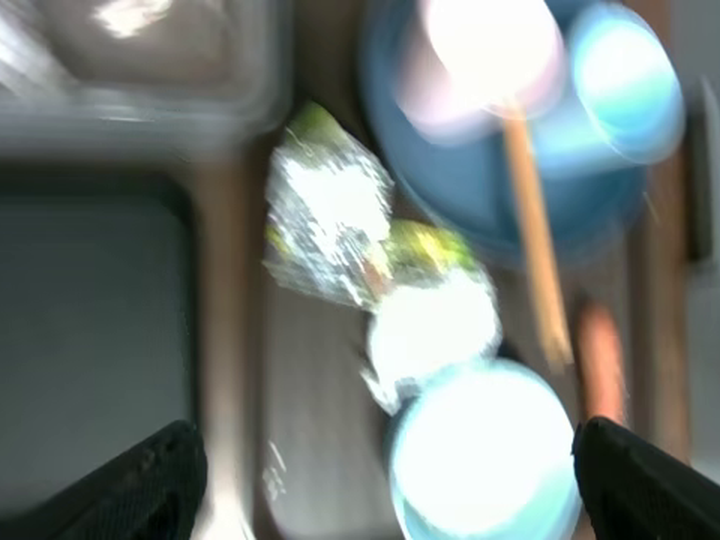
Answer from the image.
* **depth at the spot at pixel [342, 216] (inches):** 11.5
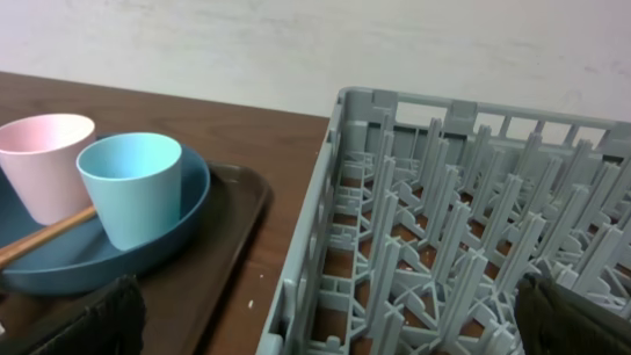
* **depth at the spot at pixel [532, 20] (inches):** 19.7
